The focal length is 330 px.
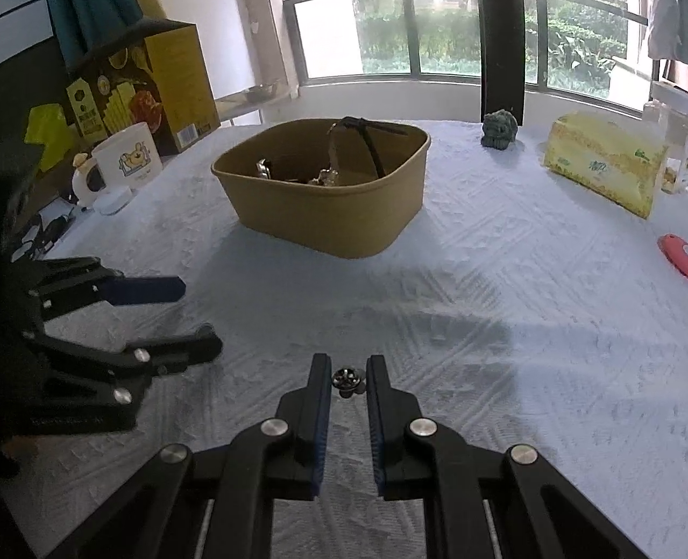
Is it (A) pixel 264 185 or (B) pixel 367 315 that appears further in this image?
(A) pixel 264 185

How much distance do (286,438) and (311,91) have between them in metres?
2.203

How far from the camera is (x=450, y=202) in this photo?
0.814 ft

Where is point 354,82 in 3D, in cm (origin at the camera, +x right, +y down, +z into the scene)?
(6.5, -120.0, 175.8)

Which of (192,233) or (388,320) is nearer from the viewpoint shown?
(388,320)

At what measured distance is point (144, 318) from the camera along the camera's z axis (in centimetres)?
20.7

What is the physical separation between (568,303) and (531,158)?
0.670 feet

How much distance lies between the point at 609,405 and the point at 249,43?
7.388 ft

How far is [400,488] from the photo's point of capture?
0.209 feet

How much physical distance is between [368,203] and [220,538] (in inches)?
6.82

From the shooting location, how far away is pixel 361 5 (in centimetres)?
144.7

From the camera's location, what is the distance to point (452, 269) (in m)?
0.194

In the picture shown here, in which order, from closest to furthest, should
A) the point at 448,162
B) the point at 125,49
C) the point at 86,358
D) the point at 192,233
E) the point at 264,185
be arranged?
the point at 86,358, the point at 264,185, the point at 192,233, the point at 448,162, the point at 125,49

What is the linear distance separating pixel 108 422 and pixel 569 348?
0.215 meters

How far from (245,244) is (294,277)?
6.4 cm

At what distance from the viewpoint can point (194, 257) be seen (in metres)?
0.249

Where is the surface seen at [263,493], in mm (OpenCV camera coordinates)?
(-17, 44, 56)

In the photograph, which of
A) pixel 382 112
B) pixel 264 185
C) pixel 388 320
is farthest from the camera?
pixel 382 112

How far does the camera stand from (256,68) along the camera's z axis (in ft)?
5.743

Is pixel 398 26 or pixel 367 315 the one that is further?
pixel 398 26

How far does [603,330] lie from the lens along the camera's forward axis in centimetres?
13.8

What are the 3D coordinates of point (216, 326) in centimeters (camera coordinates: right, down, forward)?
(-7.8, 2.9, 19.1)

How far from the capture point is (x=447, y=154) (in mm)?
314
